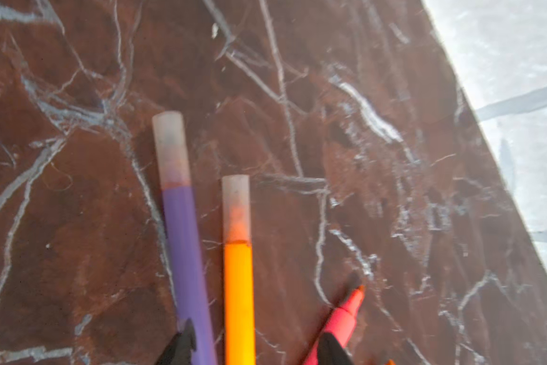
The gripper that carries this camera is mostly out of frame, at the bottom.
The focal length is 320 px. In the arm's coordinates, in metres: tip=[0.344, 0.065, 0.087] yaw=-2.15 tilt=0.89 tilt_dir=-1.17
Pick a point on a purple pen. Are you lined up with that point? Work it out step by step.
Purple pen: at (190, 280)
Going straight down, the gripper lands at: (161, 314)
Offset right in the image ≈ 0.008 m
Offset up in the image ≈ 0.015 m
Image right, in the arm's axes = (cos(yaw), sin(yaw)) = (cos(-2.15), sin(-2.15)) = (-0.547, -0.837)
Image up, in the arm's axes = (-sin(yaw), cos(yaw)) = (0.837, -0.547)
Move = offset right × image right + offset up × image up = 0.008 × (-0.547, -0.837) + 0.015 × (0.837, -0.547) = (0.008, -0.015) m
Target = tip + move = (0.344, 0.065) + (0.008, -0.015) = (0.352, 0.050) m
Length of the move = √(0.008² + (-0.015)²) = 0.017 m
Lined up (within 0.02 m)? 0.017 < 0.02, so yes
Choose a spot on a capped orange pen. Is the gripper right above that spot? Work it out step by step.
Capped orange pen: at (238, 330)
Going straight down, the gripper lands at: (161, 314)
Offset right in the image ≈ 0.036 m
Offset up in the image ≈ -0.009 m
Image right, in the arm's axes = (cos(yaw), sin(yaw)) = (cos(-2.15), sin(-2.15)) = (-0.547, -0.837)
Image up, in the arm's axes = (-sin(yaw), cos(yaw)) = (0.837, -0.547)
Move = offset right × image right + offset up × image up = 0.036 × (-0.547, -0.837) + (-0.009) × (0.837, -0.547) = (-0.027, -0.025) m
Target = tip + move = (0.344, 0.065) + (-0.027, -0.025) = (0.317, 0.040) m
Length of the move = √((-0.027)² + (-0.025)²) = 0.037 m
Lined up (within 0.02 m)? 0.037 ≥ 0.02, so no
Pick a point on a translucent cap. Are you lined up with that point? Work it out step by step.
Translucent cap: at (169, 147)
Going straight down, the gripper lands at: (161, 314)
Offset right in the image ≈ -0.005 m, ignoring height (the point only appears right of the landing spot because of the viewpoint)
Offset up in the image ≈ 0.075 m
Image right, in the arm's axes = (cos(yaw), sin(yaw)) = (cos(-2.15), sin(-2.15)) = (-0.547, -0.837)
Image up, in the arm's axes = (-sin(yaw), cos(yaw)) = (0.837, -0.547)
Move = offset right × image right + offset up × image up = -0.005 × (-0.547, -0.837) + 0.075 × (0.837, -0.547) = (0.066, -0.037) m
Target = tip + move = (0.344, 0.065) + (0.066, -0.037) = (0.410, 0.028) m
Length of the move = √(0.066² + (-0.037)²) = 0.076 m
Lined up (within 0.02 m)? 0.076 ≥ 0.02, so no
